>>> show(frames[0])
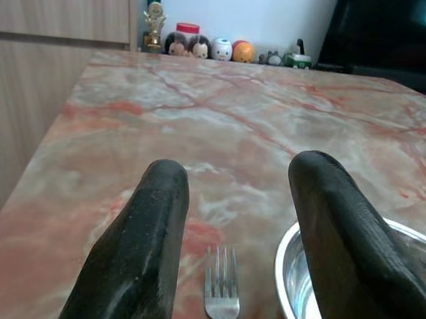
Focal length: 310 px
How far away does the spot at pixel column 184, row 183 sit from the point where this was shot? about 98 mm
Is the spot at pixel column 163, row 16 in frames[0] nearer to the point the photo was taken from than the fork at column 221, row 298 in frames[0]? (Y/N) N
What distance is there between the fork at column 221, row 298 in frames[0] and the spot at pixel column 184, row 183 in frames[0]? about 132 mm
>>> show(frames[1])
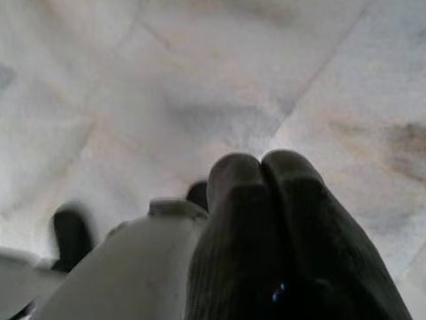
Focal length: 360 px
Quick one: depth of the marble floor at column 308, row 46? about 597 mm
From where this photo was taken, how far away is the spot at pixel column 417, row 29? about 591 mm
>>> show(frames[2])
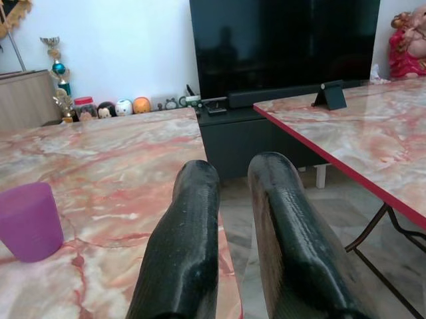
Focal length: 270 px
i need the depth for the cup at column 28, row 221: about 289 mm
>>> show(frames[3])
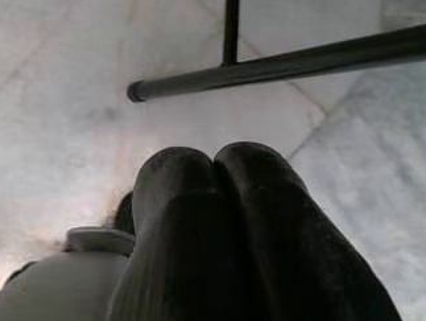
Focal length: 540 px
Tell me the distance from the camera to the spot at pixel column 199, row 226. about 69 mm
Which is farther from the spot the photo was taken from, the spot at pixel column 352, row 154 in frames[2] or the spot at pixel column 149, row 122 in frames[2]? the spot at pixel column 149, row 122 in frames[2]
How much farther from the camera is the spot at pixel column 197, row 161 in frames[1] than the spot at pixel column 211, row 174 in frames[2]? 523 mm
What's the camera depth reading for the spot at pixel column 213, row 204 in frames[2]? about 75 mm
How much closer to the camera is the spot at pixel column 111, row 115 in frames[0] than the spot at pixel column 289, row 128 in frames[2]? 247 mm
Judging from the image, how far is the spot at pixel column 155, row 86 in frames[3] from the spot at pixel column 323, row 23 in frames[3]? about 221 mm
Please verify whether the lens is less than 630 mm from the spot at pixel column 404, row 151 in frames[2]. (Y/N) Y
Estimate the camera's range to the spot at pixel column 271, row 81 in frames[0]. about 677 mm
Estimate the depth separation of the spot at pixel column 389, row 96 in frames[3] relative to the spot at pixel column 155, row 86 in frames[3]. about 92 mm
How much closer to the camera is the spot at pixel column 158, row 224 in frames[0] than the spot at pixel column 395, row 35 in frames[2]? 1429 mm
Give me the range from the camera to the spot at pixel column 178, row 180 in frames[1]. about 617 mm
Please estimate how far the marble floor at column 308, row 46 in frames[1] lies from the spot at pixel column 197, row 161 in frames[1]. about 269 mm
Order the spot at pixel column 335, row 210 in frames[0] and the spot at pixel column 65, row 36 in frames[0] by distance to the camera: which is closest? the spot at pixel column 335, row 210 in frames[0]
